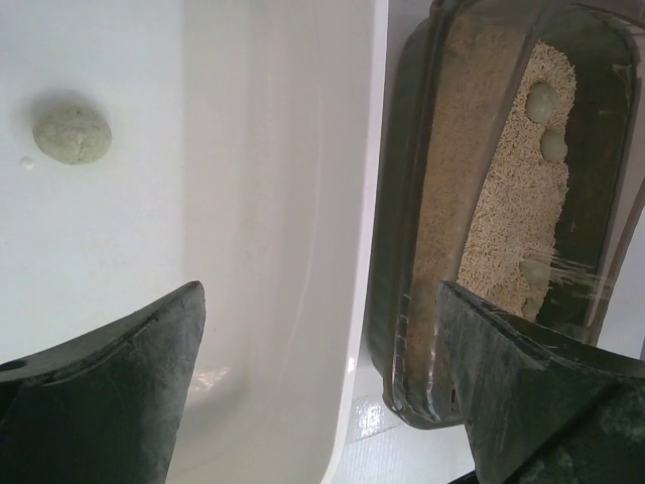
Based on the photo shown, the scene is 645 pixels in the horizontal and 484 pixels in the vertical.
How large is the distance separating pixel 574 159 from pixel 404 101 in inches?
9.37

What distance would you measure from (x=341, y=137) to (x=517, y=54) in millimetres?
110

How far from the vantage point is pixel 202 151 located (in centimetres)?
25.0

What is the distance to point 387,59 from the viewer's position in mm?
301

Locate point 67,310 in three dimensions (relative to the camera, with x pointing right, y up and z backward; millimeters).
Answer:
(-155, -40, -233)

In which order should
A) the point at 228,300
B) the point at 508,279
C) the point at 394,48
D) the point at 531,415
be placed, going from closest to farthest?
the point at 531,415, the point at 228,300, the point at 394,48, the point at 508,279

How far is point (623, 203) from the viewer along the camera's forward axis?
1.207 feet

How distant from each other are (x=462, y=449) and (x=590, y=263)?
25.8cm

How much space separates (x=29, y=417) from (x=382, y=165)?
284mm

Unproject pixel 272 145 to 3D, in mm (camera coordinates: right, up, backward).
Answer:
(-36, 66, -268)

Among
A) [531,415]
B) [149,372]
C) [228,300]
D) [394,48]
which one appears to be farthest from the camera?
[394,48]

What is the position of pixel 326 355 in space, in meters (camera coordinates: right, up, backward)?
(0.000, -0.070, -0.244)

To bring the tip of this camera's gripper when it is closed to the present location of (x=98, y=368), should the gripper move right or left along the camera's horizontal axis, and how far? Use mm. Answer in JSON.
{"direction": "left", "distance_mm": 45}

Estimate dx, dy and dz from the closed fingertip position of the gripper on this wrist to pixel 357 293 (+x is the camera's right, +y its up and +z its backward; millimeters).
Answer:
(20, -10, -72)

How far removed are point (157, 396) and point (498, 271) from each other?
0.36m

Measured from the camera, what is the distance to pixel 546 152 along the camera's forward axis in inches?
15.23

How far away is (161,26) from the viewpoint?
0.23 metres

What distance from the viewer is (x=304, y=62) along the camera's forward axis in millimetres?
243

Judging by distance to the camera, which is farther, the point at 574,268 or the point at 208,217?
the point at 574,268

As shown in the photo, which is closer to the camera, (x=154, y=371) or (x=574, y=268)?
(x=154, y=371)

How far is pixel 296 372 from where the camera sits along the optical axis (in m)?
0.27

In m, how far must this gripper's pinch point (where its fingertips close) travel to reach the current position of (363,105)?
0.11

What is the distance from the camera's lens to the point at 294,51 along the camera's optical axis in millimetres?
251

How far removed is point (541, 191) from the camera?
39.5cm

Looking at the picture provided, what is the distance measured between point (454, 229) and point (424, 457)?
0.31 meters

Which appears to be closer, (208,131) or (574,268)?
(208,131)

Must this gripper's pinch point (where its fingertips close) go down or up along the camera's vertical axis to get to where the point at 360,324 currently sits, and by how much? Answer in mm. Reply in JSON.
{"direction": "down", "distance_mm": 29}
